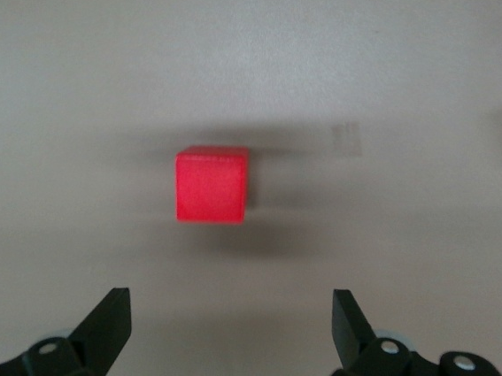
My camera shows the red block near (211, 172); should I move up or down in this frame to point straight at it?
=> Should be up.
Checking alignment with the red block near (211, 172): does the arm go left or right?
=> From what I can see, left.
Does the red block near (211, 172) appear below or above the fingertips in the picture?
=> The red block near (211, 172) appears above the fingertips in the picture.
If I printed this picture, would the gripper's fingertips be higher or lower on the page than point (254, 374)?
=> The gripper's fingertips are higher in the picture.
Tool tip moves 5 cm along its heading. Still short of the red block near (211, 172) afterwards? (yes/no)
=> Yes.
